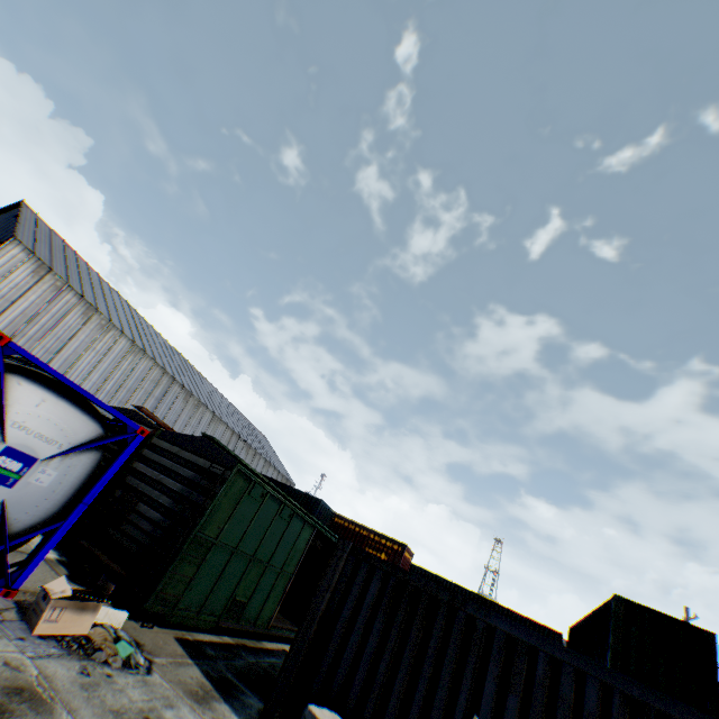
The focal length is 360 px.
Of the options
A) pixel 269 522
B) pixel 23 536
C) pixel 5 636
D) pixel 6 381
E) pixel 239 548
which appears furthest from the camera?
pixel 269 522

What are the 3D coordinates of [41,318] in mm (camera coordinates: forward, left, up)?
(27266, 24156, 3110)

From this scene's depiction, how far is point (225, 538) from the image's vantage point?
878 centimetres

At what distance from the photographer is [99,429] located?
6496 millimetres

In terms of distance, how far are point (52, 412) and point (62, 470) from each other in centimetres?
100

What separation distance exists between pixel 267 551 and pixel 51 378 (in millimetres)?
7254

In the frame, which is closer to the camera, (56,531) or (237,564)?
(56,531)

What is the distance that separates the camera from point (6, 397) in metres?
5.27

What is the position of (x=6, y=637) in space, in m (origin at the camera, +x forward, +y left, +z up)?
(4.62, 4.54, -3.57)

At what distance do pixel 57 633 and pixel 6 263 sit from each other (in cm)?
3080

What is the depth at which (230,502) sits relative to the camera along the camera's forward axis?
8.74m

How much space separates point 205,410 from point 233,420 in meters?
9.12

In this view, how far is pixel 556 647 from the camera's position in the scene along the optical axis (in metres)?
5.18

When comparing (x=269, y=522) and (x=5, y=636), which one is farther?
(x=269, y=522)

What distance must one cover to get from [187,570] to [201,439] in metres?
3.05

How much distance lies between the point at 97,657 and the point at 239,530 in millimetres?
3976

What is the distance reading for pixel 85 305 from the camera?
30.2 m

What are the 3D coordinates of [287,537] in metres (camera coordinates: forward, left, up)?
(11.00, 2.22, -5.45)

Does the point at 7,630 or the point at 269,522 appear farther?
the point at 269,522

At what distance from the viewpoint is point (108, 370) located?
3189cm

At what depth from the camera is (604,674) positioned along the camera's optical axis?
488 cm

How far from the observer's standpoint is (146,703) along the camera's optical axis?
15.9 ft

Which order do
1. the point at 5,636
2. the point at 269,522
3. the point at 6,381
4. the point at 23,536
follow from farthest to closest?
the point at 269,522 > the point at 23,536 > the point at 6,381 > the point at 5,636
